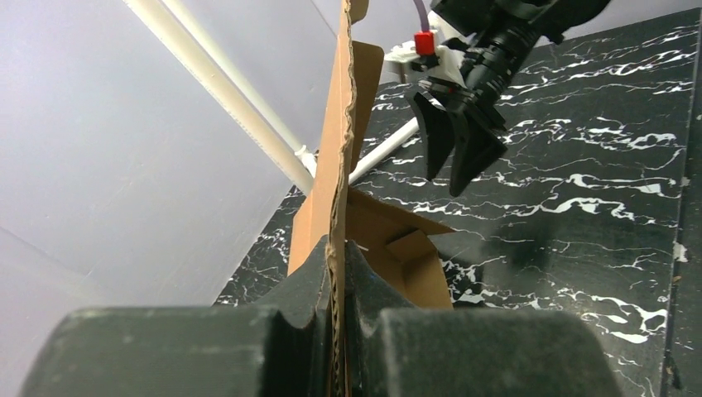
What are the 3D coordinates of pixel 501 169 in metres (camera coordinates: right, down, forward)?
(0.239, -0.050, 0.543)

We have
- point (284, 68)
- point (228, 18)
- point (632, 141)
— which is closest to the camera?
point (632, 141)

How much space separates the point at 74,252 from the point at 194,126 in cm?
31.0

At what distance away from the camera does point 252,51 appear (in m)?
0.799

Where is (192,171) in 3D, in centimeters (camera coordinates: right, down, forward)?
(-30.8, -6.2, 72.2)

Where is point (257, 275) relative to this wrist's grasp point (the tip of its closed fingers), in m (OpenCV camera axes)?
(-0.176, 0.131, 0.580)

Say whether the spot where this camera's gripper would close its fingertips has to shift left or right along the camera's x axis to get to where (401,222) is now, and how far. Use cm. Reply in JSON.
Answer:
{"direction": "right", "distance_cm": 7.4}

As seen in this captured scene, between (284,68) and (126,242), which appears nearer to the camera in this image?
(126,242)

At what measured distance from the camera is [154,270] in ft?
2.233

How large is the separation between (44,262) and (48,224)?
0.061m

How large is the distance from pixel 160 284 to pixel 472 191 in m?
0.597

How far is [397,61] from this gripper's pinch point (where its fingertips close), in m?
0.256

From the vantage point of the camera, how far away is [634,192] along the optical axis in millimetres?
409

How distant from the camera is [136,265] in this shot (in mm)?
659

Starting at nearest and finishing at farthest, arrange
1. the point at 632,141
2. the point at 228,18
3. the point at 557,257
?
the point at 557,257 → the point at 632,141 → the point at 228,18

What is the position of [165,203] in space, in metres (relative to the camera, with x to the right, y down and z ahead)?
(-0.346, 0.002, 0.691)

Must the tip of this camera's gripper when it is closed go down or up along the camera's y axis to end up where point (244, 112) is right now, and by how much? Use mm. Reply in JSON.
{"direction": "up", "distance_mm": 121}

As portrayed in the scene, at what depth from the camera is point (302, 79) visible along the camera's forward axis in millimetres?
897

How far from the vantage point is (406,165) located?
0.682m

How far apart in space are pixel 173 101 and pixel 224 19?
0.215m

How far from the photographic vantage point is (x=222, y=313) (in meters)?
0.033

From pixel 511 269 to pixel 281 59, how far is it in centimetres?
69.1

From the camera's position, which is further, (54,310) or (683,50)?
(54,310)

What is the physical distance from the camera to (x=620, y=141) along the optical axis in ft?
1.509

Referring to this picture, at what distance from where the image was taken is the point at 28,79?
21.48 inches

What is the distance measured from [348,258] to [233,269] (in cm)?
73.3

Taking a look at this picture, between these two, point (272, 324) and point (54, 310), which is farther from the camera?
point (54, 310)
